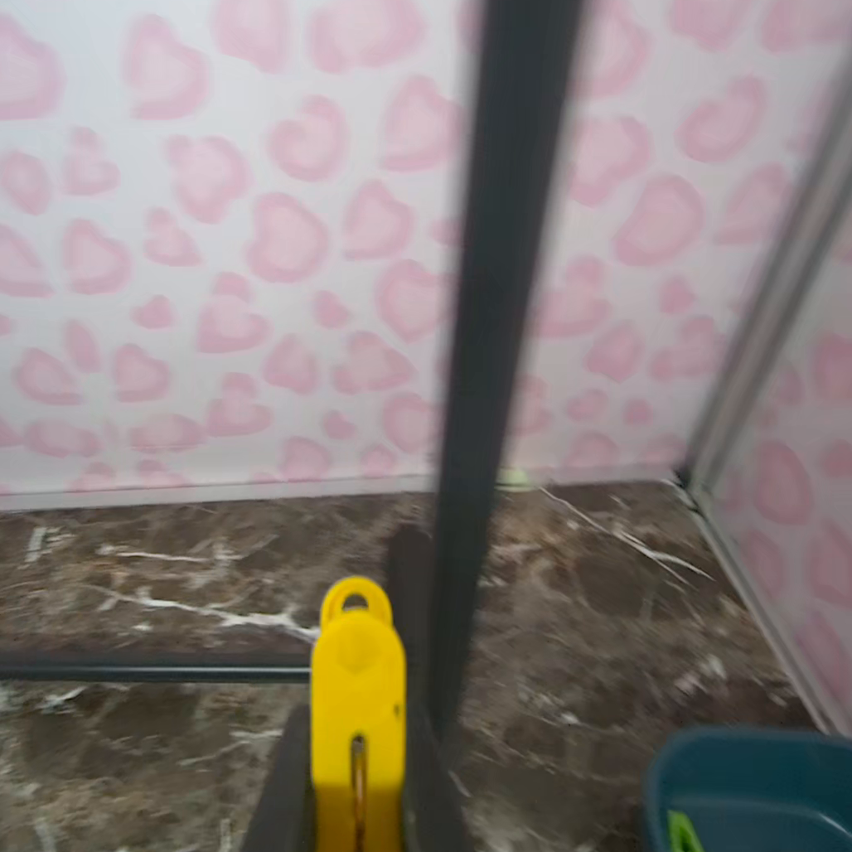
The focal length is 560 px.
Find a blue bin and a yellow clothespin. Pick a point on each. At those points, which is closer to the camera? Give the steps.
Blue bin: at (781, 742), depth ≈ 32.4 cm
Yellow clothespin: at (355, 670), depth ≈ 7.5 cm
Compare the depths: 7.5 < 32.4
Closer to the camera: yellow clothespin
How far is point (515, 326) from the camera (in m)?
0.135
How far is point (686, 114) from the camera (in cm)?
40.2
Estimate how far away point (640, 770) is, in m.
0.372
